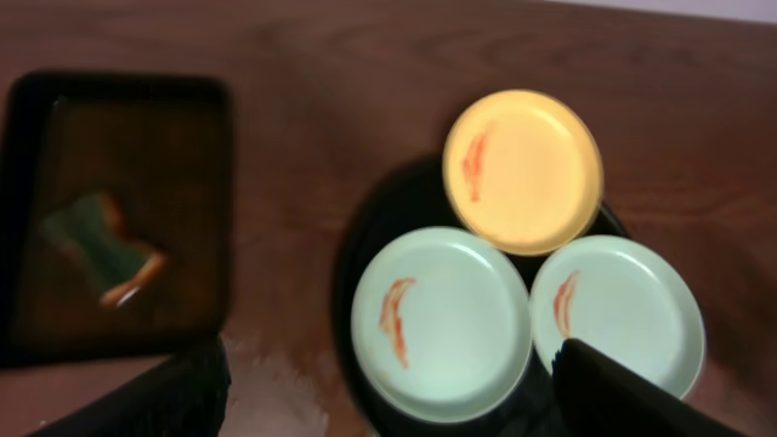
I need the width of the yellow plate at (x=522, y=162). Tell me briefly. The width of the yellow plate at (x=522, y=162) is 18.0 centimetres.
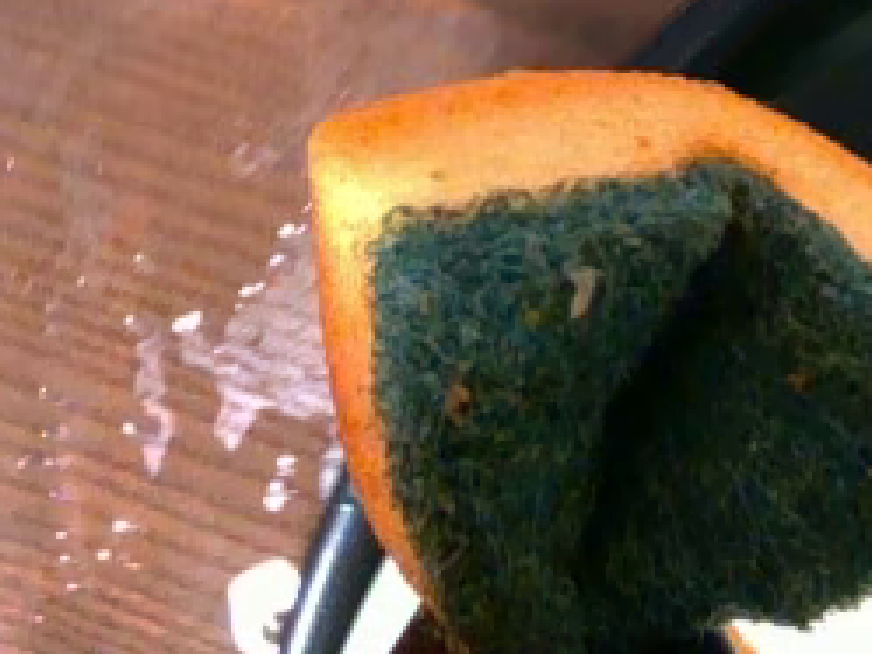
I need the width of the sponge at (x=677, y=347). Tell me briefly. The width of the sponge at (x=677, y=347) is 4.0 centimetres.
